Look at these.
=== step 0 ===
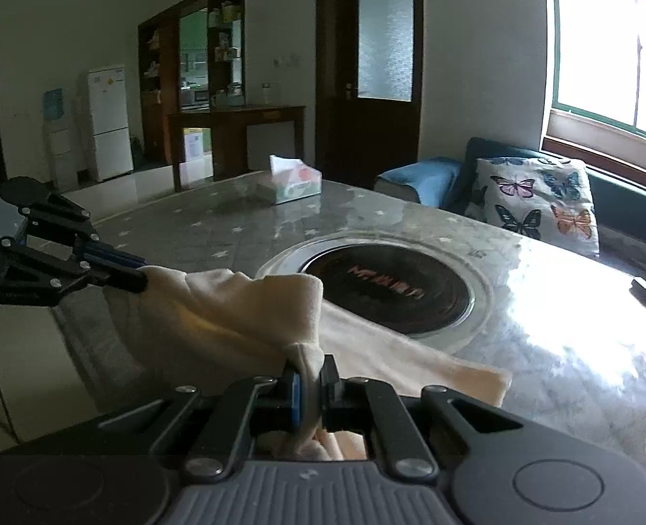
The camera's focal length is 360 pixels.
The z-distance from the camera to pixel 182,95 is 14 feet.
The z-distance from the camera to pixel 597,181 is 5 feet.
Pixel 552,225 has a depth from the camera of 4 feet.
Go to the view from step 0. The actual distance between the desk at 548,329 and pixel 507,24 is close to 6 feet.
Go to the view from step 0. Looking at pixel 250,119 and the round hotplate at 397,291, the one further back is pixel 250,119.
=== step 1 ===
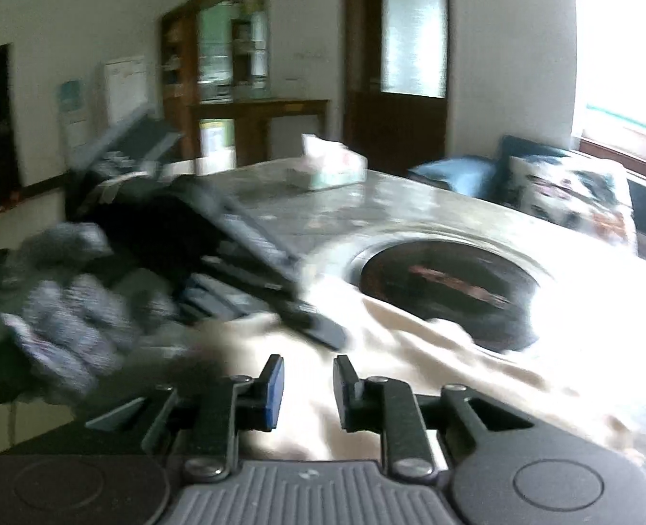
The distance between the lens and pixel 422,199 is 2 feet.
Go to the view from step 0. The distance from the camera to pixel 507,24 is 5 feet.
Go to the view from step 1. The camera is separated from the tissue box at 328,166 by 2 feet.
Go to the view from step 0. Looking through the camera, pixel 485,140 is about 6 feet away.
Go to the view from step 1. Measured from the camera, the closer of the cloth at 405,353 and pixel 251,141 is the cloth at 405,353.
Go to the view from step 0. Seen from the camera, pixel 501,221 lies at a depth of 5 feet.
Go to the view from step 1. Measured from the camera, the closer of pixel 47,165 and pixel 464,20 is pixel 464,20.
